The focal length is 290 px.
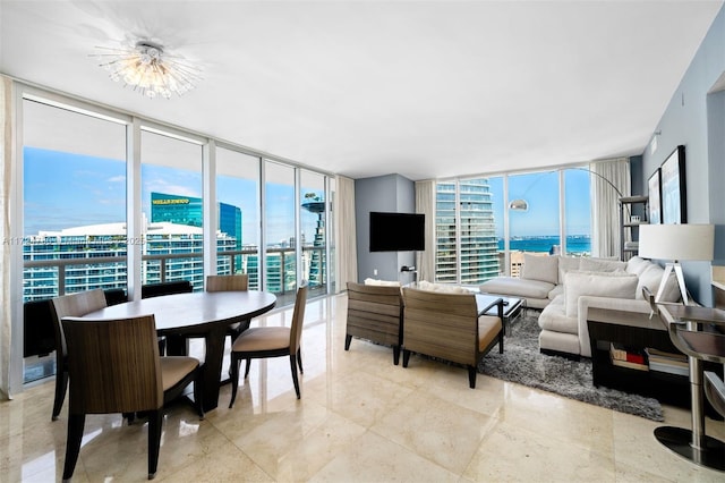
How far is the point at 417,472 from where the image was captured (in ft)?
4.84

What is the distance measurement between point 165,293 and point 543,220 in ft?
21.0

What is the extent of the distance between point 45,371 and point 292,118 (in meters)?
3.32

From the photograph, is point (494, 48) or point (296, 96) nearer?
point (494, 48)

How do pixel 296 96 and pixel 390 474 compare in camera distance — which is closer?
pixel 390 474

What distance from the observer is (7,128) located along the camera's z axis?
2236 mm

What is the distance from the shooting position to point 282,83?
2.50m

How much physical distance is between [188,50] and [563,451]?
342 centimetres

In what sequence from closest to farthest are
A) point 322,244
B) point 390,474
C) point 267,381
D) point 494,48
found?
point 390,474 → point 494,48 → point 267,381 → point 322,244

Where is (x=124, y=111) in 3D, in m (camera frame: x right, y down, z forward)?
(-2.45, -1.33, 2.99)

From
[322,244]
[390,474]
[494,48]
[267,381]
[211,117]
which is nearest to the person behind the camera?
[390,474]

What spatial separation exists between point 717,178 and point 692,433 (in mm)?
1669

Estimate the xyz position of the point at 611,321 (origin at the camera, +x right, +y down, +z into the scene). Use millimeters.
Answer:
(1790, 575, 2098)

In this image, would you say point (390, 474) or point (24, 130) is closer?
point (390, 474)

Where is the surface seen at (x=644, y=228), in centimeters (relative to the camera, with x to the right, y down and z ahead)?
(200, -9, 207)

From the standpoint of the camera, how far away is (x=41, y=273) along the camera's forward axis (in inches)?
105

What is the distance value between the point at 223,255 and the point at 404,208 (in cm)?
382

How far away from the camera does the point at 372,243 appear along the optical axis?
495 centimetres

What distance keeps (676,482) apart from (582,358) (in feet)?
4.69

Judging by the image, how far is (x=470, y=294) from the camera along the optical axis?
2354mm

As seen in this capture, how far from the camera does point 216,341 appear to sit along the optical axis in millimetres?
1953

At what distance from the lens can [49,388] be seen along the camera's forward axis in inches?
95.0

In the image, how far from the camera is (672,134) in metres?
2.95
